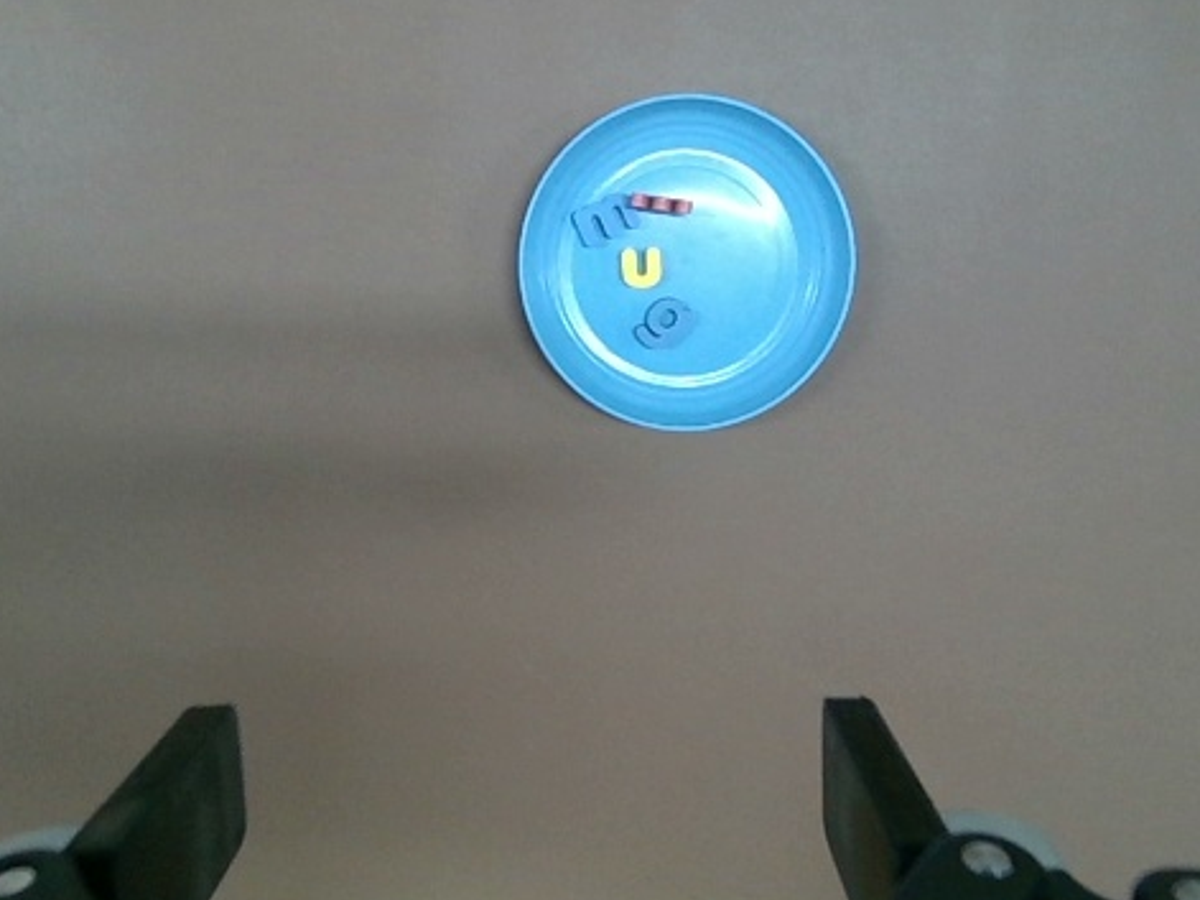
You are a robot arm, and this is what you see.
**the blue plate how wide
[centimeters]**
Approximately 19.6 cm

